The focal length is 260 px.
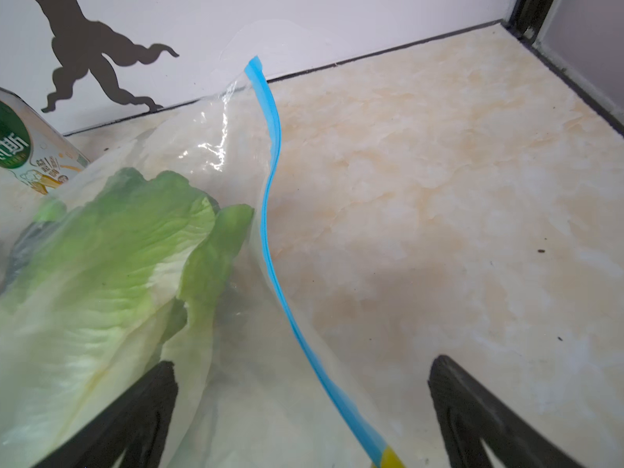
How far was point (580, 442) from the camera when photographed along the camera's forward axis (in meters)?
0.146

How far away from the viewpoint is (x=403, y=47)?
0.367 metres

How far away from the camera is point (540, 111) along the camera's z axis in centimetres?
25.3

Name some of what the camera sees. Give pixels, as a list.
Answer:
- zipper (273, 162)
- yellow slider (390, 459)

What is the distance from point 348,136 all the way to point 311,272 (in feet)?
0.493

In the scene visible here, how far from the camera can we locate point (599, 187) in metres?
0.208

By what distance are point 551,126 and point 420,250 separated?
0.172 m

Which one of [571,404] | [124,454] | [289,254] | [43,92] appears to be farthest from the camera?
[43,92]

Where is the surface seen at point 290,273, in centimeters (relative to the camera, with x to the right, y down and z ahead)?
(-1.9, 3.0, 21.8)

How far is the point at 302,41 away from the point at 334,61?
0.174 ft

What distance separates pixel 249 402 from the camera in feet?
0.586

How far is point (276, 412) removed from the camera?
0.570 ft

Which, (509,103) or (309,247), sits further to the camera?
(509,103)

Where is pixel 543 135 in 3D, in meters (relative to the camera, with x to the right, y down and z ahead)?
(0.207, -0.083, 0.240)

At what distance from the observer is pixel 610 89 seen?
29.3 centimetres

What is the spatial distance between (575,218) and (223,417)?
282 mm

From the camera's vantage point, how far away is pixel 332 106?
1.024 ft
